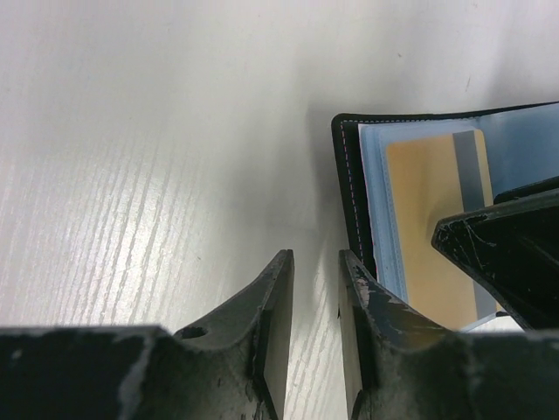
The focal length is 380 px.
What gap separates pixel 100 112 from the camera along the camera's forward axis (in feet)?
0.51

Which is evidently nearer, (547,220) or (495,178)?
(547,220)

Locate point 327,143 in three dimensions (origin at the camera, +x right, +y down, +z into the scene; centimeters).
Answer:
(2.2, -3.0, 16.8)

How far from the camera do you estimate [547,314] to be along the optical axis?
0.11m

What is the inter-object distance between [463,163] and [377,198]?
0.151ft

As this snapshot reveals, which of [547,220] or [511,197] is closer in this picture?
[547,220]

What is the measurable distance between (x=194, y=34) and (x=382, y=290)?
12.8 cm

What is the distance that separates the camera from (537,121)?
0.16 meters

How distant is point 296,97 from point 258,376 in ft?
0.41

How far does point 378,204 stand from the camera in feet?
0.48

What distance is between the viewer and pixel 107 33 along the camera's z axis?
155mm

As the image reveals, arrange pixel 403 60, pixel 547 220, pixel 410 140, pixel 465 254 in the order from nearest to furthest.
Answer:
1. pixel 547 220
2. pixel 465 254
3. pixel 410 140
4. pixel 403 60

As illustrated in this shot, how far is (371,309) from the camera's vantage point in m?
0.09

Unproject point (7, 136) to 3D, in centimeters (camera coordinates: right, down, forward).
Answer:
(-10.0, -2.7, 15.1)

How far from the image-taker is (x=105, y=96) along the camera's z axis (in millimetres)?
155

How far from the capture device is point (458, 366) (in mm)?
33

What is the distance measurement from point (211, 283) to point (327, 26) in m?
0.12

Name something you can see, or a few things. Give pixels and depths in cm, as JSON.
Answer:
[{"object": "white table", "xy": [119, 131], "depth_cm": 15.6}]
